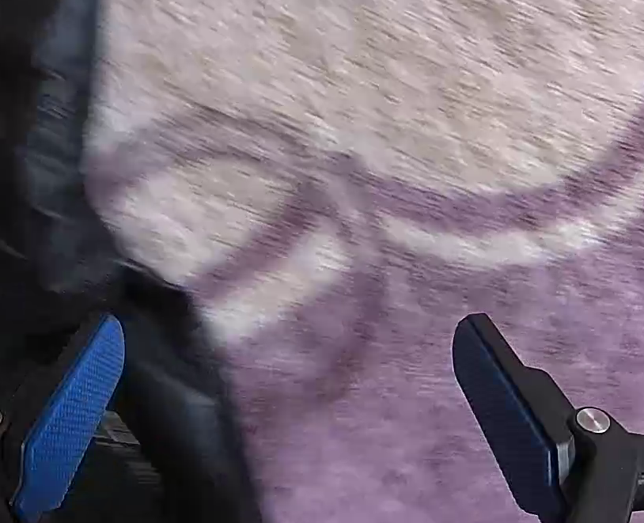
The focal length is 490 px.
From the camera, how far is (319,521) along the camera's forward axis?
221 mm

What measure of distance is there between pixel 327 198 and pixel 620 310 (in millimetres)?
128

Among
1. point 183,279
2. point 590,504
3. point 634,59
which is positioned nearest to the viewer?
point 590,504

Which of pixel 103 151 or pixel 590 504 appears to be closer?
pixel 590 504

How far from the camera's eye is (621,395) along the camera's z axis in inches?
6.98

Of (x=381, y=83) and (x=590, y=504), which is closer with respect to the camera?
(x=590, y=504)

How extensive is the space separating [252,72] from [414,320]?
117 mm

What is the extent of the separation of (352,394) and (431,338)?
0.041m

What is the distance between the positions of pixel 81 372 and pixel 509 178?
153 mm

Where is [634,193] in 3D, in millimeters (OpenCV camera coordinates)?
(121, -22, 161)

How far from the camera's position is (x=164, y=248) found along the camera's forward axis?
8.07 inches

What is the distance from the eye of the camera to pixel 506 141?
0.169m

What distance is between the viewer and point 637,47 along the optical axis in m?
0.147

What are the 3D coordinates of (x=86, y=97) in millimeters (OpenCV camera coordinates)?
(-108, -73, 197)

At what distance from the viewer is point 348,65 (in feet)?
0.573

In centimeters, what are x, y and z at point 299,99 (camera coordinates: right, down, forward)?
(-0.8, -6.2, 18.1)

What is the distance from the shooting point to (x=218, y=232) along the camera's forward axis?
7.82 inches

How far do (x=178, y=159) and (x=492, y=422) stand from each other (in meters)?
0.159

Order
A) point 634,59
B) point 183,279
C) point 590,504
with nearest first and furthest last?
point 590,504 < point 634,59 < point 183,279

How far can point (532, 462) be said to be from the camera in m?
0.077

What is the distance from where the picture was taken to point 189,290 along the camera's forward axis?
0.206 meters

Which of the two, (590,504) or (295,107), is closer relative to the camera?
(590,504)

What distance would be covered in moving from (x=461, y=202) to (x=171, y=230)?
0.391 feet
